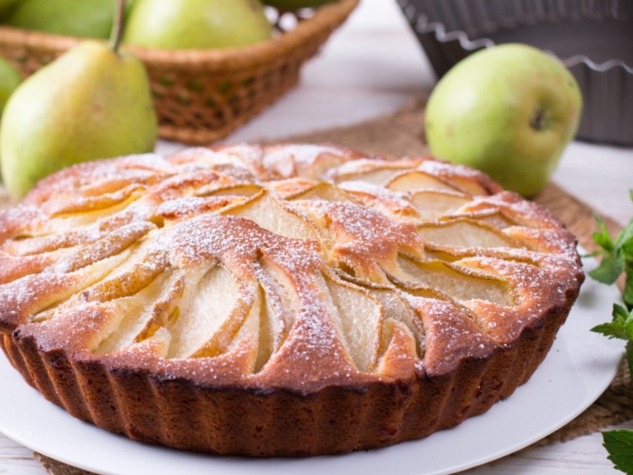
1. distance pixel <333, 238> and the sliced pear topping at <454, 280>
A: 77 millimetres
B: 33 millimetres
C: 50 millimetres
C
2. Distance of the sliced pear topping at <454, 280> from the lens?
A: 255 millimetres
B: 472 millimetres
B
3. camera to the whole green apple-like pear at <506, 114> longer than camera to the pear tart at <275, 296>?
A: Yes
B: No
A
4. please estimate depth for pixel <577, 395>
A: 459 millimetres
B: 282 millimetres
A
